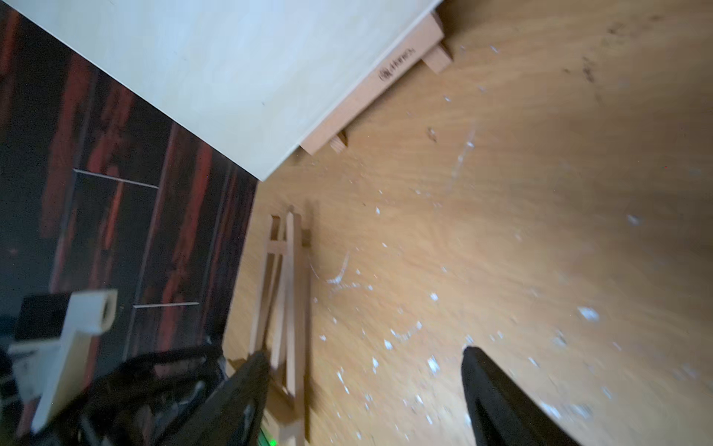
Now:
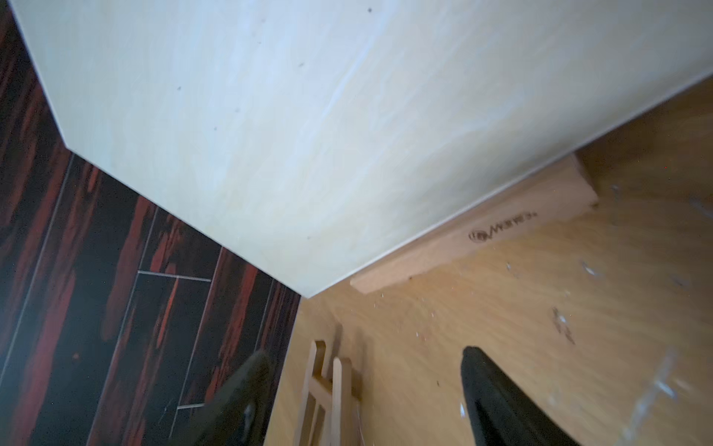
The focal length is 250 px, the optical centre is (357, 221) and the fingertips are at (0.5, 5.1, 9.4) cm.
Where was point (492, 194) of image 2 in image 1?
[393, 46]
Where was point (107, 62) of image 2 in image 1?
out of view
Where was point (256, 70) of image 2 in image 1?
out of view
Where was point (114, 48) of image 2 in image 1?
out of view
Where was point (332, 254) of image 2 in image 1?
[283, 121]
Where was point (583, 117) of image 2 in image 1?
out of view
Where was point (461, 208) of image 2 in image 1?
[374, 61]
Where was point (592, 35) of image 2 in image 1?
out of view
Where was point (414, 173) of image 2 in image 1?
[343, 29]
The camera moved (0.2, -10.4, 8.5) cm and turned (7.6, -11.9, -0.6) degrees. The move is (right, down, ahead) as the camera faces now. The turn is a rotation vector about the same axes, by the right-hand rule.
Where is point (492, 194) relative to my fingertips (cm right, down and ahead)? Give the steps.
Same point in image 1: (393, 46)
Lens distortion: small, but non-square pixels can throw off triangulation
Depth ~ 15.5 cm
Right of the camera = (x - centre x) * depth / focal length = (492 - 357) * 15.5 / 250 = 8.4 cm
Down from the camera = (y - centre y) * depth / focal length = (194 - 221) * 15.5 / 250 = -1.7 cm
From the fingertips = (right, down, depth) - fingertips = (8.4, -1.7, 15.5) - (0.5, 5.1, 9.4) = (7.9, -6.8, 6.1) cm
Between the fingers? no
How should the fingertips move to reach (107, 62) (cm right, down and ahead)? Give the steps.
Same point in image 1: out of view, so can't triangulate
Depth ~ 16.9 cm
Right of the camera ~ -17.0 cm
Down from the camera ~ -10.0 cm
From the fingertips = (right, down, depth) - fingertips = (-17.0, -10.0, 16.9) - (0.5, 5.1, 9.4) = (-17.5, -15.1, 7.5) cm
Between the fingers? no
